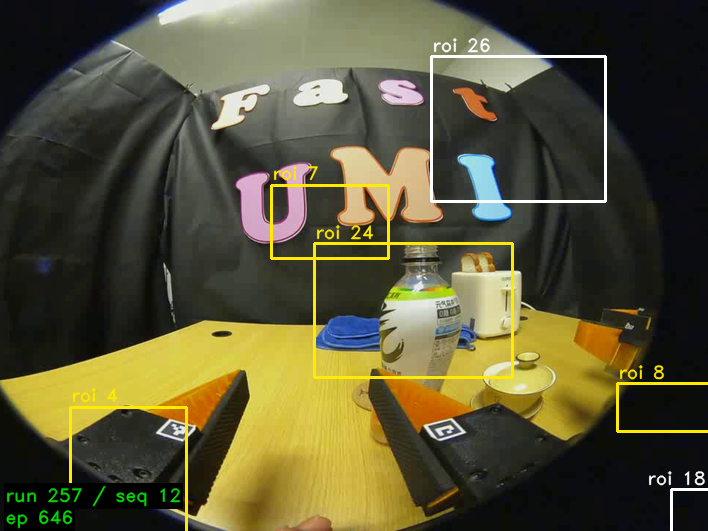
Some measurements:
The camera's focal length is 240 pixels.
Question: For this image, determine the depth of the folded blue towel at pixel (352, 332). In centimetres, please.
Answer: 48.7

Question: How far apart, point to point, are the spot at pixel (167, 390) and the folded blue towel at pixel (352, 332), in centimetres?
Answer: 37.8

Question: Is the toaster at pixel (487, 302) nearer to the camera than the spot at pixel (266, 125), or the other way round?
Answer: toaster at pixel (487, 302)

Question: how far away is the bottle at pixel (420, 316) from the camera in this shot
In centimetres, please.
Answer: 15.3

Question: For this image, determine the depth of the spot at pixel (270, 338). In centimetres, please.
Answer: 50.5

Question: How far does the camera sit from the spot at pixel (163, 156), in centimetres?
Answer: 57.6

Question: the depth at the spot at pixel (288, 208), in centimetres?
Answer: 73.6

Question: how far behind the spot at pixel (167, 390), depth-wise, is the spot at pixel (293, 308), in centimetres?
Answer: 51.9

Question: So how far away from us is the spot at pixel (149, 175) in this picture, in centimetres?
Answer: 53.2

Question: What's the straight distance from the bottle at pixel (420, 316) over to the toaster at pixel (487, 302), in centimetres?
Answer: 38.3

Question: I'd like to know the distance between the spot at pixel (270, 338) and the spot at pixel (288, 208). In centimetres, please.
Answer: 47.4

